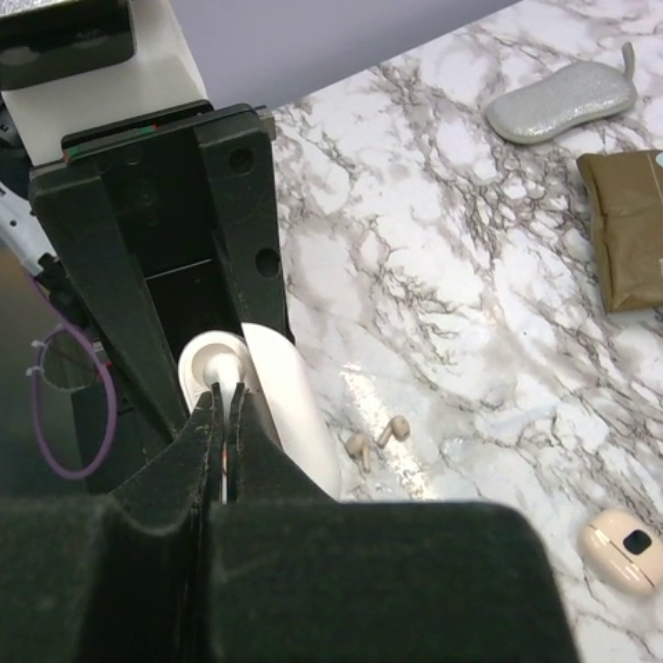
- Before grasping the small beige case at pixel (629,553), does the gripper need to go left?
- Nope.
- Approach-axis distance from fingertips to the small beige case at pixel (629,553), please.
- About 3.8 centimetres.
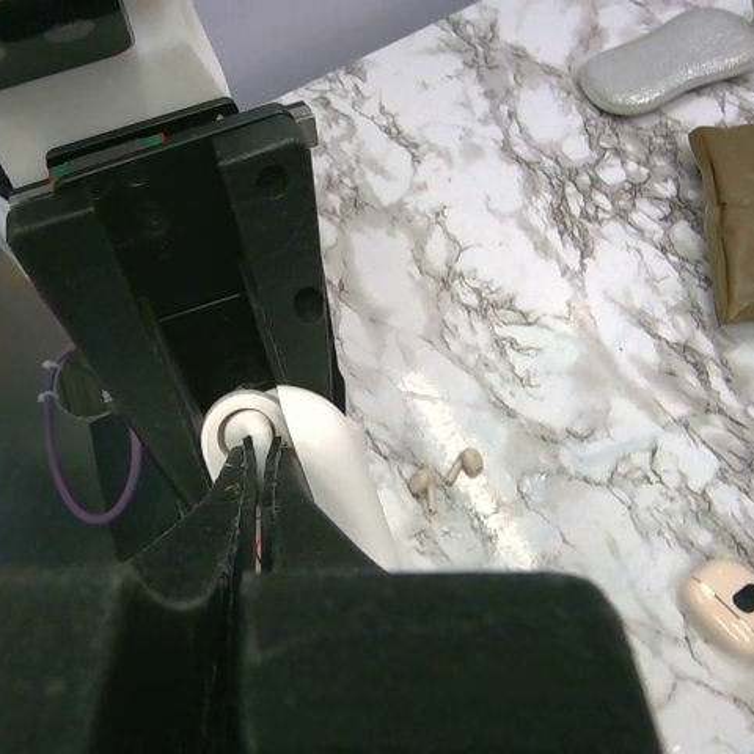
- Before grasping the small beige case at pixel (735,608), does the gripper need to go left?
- Nope.
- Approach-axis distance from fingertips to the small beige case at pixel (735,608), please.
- About 4.5 centimetres.
